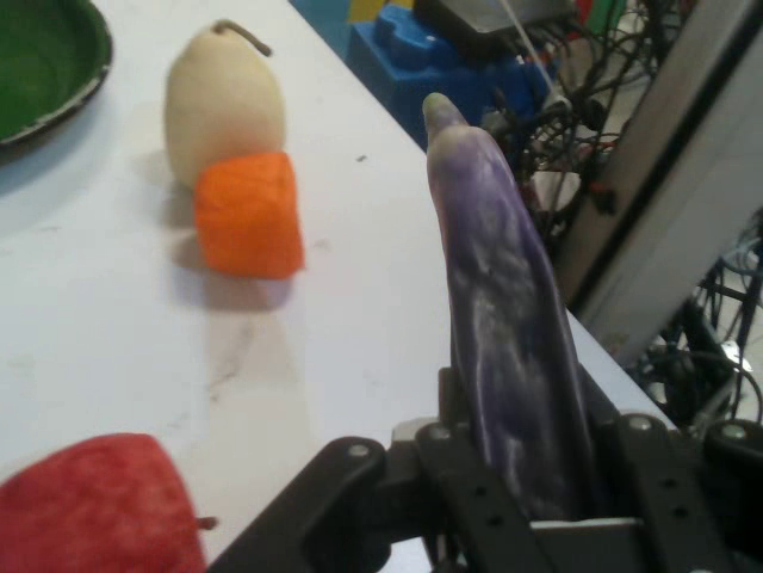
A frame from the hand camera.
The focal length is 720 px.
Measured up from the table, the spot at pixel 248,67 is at 0.080 m.
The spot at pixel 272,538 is 0.179 m above the table.
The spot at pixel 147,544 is 0.060 m above the table.
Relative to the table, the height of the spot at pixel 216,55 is 0.084 m.
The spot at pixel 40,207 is 0.000 m above the table.
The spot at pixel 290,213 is 0.051 m above the table.
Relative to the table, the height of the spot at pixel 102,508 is 0.064 m.
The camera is 0.286 m above the table.
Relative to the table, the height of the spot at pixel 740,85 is 0.060 m.
